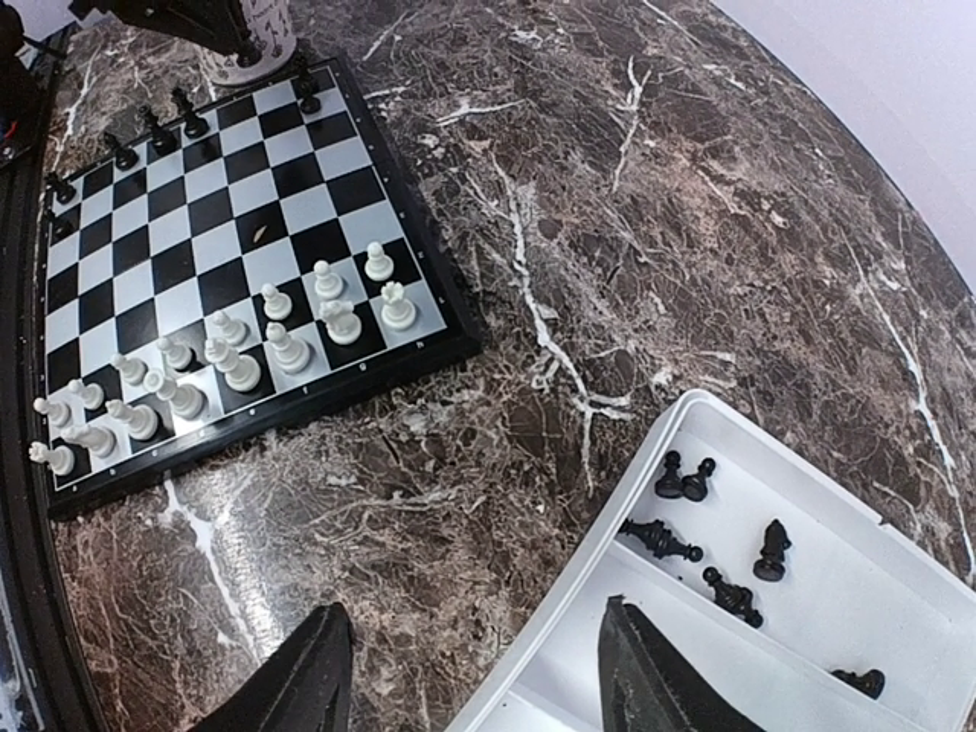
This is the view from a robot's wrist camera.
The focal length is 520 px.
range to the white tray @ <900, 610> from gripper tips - 30.3 cm
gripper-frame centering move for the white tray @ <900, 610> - right: 25.8 cm, down: 14.0 cm
